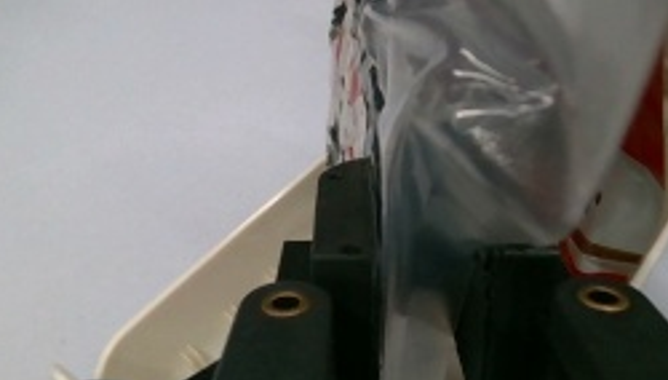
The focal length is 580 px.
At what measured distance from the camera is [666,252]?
289mm

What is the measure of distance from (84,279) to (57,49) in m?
0.217

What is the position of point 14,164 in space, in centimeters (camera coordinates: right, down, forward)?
(-19.5, -1.6, 36.2)

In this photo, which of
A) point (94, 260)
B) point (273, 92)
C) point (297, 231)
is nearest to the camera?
point (297, 231)

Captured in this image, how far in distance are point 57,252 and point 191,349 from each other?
0.368ft

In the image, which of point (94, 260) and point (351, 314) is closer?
point (351, 314)

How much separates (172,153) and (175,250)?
73mm

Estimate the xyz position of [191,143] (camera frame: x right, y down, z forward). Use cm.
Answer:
(-8.8, -2.9, 36.3)

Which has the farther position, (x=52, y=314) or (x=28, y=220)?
(x=28, y=220)

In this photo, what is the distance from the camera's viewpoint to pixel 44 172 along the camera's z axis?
1.168ft

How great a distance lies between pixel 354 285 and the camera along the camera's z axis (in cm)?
7.7

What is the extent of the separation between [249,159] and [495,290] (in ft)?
0.937

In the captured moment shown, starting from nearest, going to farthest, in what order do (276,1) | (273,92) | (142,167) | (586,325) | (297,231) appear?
1. (586,325)
2. (297,231)
3. (142,167)
4. (273,92)
5. (276,1)

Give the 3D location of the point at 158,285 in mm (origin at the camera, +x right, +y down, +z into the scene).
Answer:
(-88, 48, 298)

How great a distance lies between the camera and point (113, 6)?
471 millimetres

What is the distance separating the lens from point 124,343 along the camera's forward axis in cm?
22.3

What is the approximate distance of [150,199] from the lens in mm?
335

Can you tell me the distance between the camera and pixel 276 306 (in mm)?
73

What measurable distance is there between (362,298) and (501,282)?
1.8cm

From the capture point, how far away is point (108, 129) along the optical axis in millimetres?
377

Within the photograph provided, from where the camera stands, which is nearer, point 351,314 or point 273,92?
point 351,314

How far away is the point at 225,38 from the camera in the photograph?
1.415 ft
